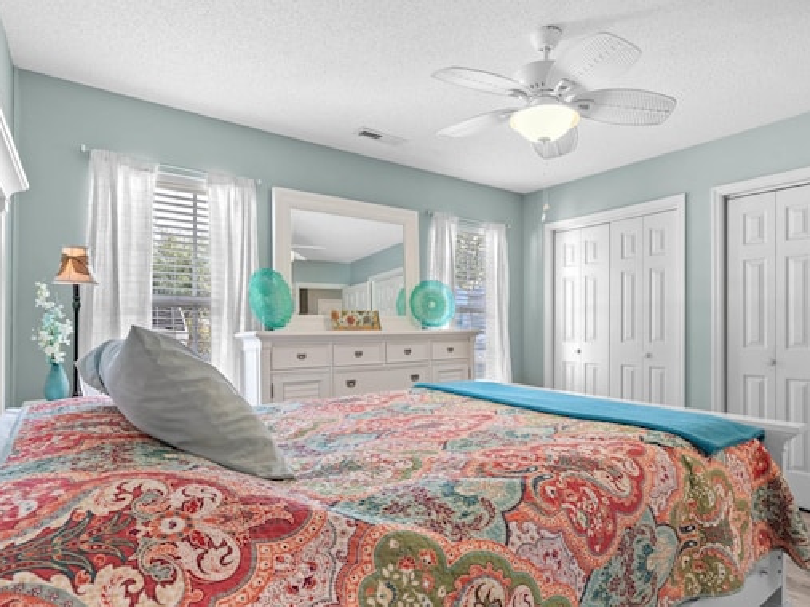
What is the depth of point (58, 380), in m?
2.438
